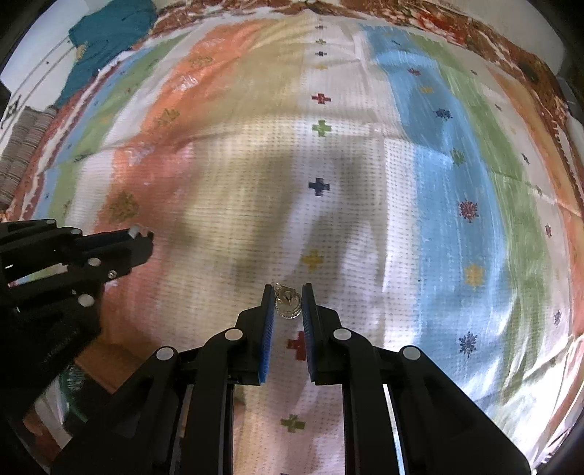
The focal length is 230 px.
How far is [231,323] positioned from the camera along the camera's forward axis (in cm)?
14.6

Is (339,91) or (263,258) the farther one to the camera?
(339,91)

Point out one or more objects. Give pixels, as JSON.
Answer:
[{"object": "ring", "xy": [134, 231]}]

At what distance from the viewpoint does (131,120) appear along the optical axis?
0.222 meters

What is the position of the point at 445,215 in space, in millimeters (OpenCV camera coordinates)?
(128, -20, 156)

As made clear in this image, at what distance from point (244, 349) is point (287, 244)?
0.305 feet

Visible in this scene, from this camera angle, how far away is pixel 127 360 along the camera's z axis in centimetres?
13.5

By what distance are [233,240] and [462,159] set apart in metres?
0.232

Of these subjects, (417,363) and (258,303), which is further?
(258,303)

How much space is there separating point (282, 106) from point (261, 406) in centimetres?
25.9

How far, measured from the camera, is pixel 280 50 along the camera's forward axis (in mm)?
241

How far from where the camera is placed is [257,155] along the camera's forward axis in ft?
0.602

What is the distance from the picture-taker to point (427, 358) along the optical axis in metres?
0.060

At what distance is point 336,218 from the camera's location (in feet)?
0.527

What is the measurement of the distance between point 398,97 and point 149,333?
1.120 feet

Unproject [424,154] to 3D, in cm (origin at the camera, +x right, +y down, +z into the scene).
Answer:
(12.1, -7.7, 16.7)

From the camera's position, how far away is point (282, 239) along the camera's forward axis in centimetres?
15.9

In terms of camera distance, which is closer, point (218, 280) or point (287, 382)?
point (287, 382)
